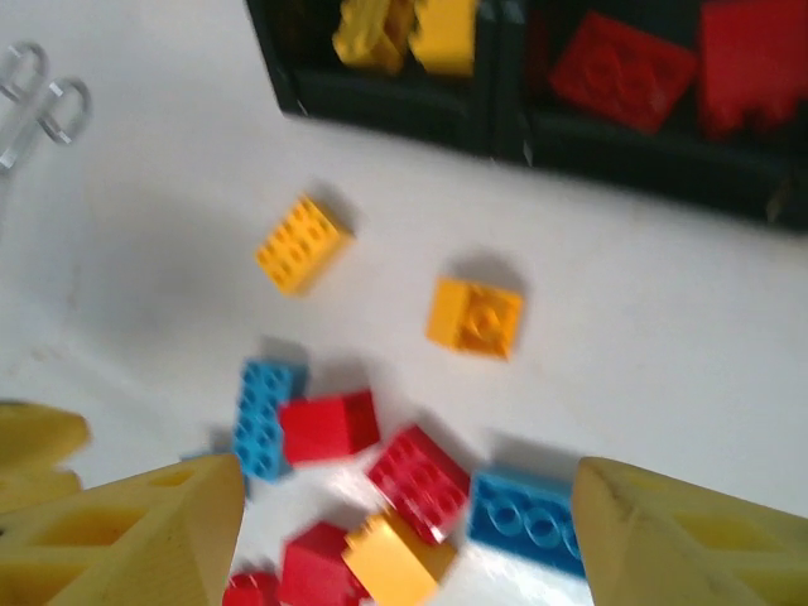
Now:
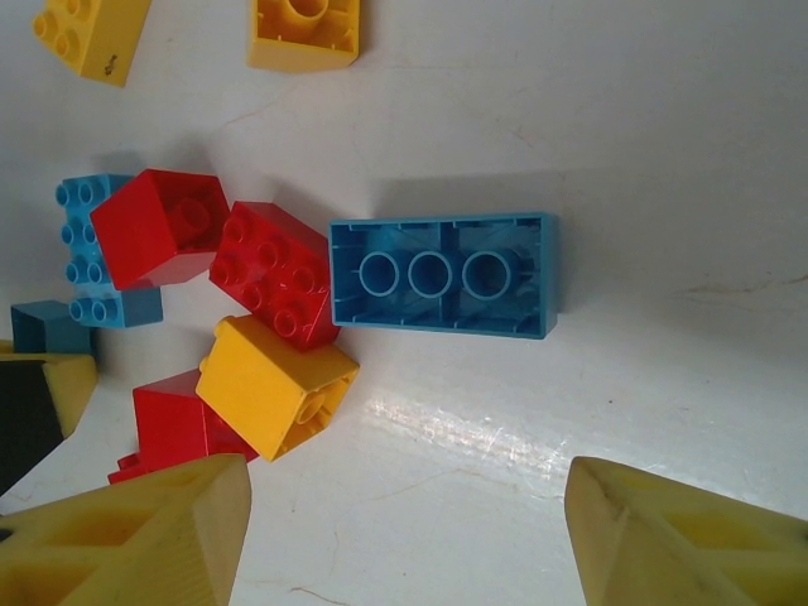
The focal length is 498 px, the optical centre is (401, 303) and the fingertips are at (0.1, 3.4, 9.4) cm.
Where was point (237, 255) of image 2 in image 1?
[395, 469]
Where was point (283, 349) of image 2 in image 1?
[420, 546]
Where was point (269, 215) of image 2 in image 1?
[424, 446]
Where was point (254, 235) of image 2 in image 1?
[411, 459]
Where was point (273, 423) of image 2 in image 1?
[406, 601]
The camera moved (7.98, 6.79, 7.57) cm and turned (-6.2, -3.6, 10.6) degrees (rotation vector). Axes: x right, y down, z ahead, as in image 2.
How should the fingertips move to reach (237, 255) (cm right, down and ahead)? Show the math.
Same point in image 1: (395, 469)
Lens distortion: small
Corrected for the turn = (395, 469) rotated by (6.2, 3.6, -10.6) degrees = (451, 407)
Parallax in x = 451 - 237 = 214 px
Pixels from centre = 451 - 401 = 50 px
Depth = (focal length · move right - pixels from centre · move ahead) / parallax = (498 · 7.98 - 50 · 7.57) / 214 = (3974.04 - 378.5) / 214 = 3595.54 / 214 = 16.8 cm
Right of the camera = (x - centre x) · depth / focal length = (237 - 401) · 16.8 / 498 = -5.5 cm
Down from the camera = (y - centre y) · depth / focal length = (255 - 303) · 16.8 / 498 = -1.6 cm
From the fingertips = (right, down, depth) - fingertips = (-5.5, -1.6, 16.8) - (0.1, 3.4, 9.4) = (-5.6, -5.0, 7.4) cm
Between the fingers? no
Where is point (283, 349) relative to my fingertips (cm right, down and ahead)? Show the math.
Same point in image 1: (420, 546)
Lens distortion: small
Corrected for the turn = (420, 546) rotated by (6.2, 3.6, -10.6) degrees = (488, 474)
Parallax in x = 488 - 283 = 205 px
Pixels from centre = 488 - 401 = 87 px
Depth = (focal length · move right - pixels from centre · move ahead) / parallax = (498 · 7.98 - 87 · 7.57) / 205 = (3974.04 - 658.59) / 205 = 3315.45 / 205 = 16.2 cm
Right of the camera = (x - centre x) · depth / focal length = (283 - 401) · 16.2 / 498 = -3.8 cm
Down from the camera = (y - centre y) · depth / focal length = (349 - 303) · 16.2 / 498 = 1.5 cm
From the fingertips = (right, down, depth) - fingertips = (-3.8, 1.5, 16.2) - (0.1, 3.4, 9.4) = (-3.9, -1.9, 6.8) cm
Between the fingers? no
